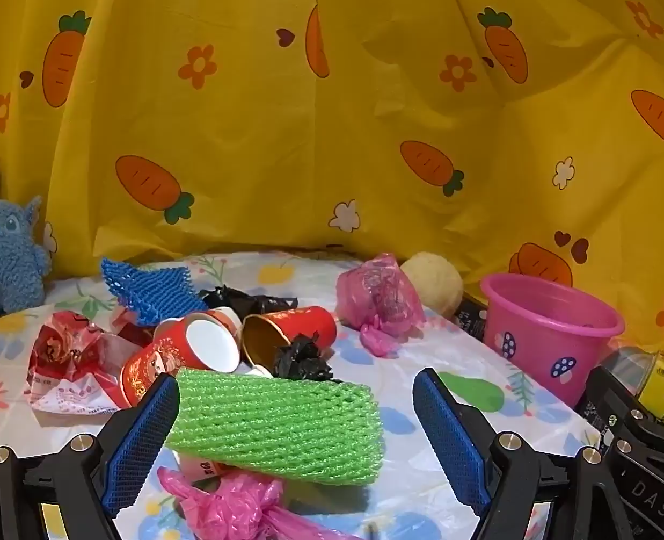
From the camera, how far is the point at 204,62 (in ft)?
1.456

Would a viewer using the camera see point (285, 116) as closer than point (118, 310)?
No

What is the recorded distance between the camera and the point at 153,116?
0.461 metres

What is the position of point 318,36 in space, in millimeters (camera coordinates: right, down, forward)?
(-11, -364, 414)

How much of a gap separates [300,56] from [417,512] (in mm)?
561

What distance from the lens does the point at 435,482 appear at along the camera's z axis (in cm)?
20.3

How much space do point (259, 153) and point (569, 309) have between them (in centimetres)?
58.2

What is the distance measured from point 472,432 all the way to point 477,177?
0.731 m

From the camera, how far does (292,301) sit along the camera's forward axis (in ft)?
1.399

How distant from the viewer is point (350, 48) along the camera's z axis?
0.539 m

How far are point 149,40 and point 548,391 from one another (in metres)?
0.791

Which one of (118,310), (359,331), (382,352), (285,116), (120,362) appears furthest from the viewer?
(285,116)

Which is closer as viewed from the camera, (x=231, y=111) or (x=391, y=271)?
(x=391, y=271)

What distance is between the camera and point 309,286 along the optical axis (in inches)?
20.04

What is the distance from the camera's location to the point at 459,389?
12.43 inches

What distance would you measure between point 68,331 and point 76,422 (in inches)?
3.76

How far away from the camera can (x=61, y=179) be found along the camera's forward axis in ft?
1.167

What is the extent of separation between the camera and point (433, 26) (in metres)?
0.495

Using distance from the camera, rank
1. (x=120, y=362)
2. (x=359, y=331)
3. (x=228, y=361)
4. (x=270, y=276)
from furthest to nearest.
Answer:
1. (x=270, y=276)
2. (x=359, y=331)
3. (x=120, y=362)
4. (x=228, y=361)

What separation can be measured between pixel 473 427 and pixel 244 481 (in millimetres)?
126

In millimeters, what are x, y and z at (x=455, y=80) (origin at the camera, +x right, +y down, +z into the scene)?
(270, -398, 571)

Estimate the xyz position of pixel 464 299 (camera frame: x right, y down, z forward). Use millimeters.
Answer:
(310, 63, 717)

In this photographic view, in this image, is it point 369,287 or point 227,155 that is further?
point 227,155
